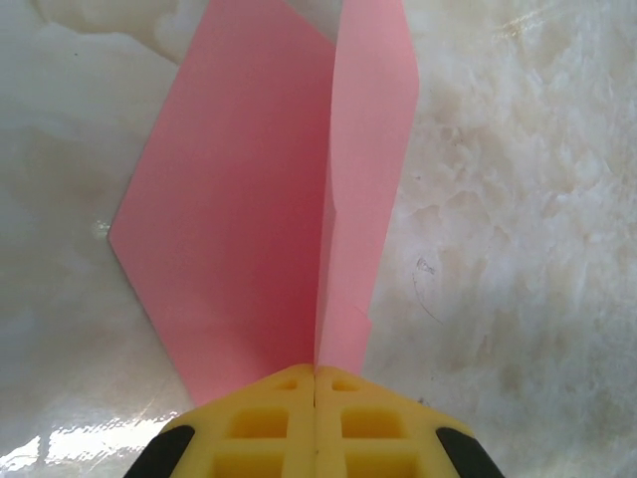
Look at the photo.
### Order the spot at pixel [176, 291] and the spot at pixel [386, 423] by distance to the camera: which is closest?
spot at pixel [386, 423]

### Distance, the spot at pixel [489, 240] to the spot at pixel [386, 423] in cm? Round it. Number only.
18

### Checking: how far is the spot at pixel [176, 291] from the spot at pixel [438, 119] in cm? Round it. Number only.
15

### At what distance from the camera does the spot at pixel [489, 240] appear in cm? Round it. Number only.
22

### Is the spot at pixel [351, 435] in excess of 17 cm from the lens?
no

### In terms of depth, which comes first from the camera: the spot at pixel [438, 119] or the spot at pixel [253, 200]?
spot at pixel [253, 200]

